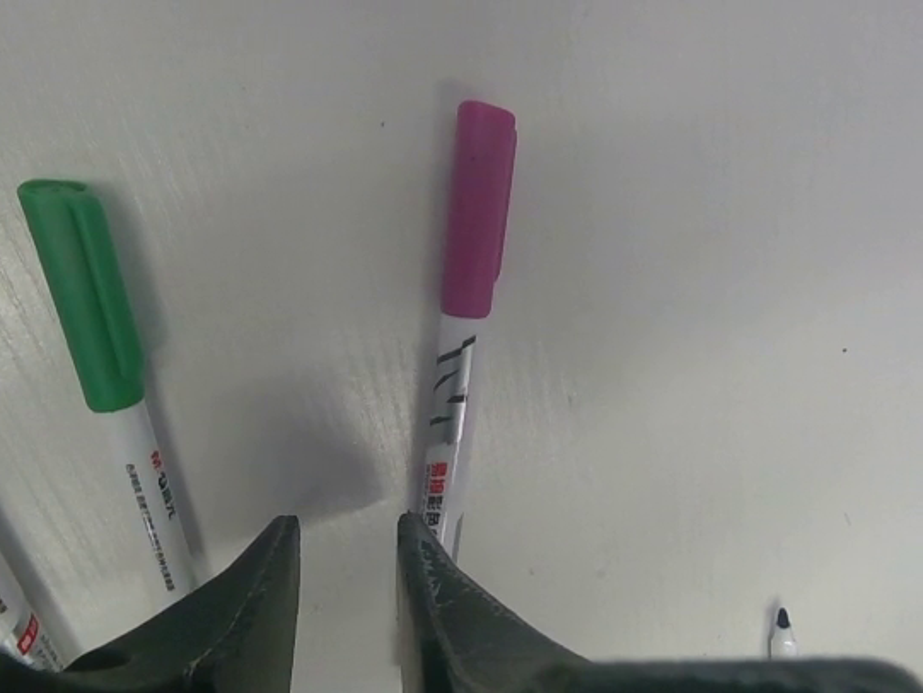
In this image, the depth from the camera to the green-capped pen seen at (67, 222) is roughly 4.4 inches.
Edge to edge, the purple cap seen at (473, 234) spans 0.5 inches.
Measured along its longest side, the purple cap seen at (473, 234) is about 1.6 inches.
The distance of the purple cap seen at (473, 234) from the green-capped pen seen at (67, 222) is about 3.0 inches.
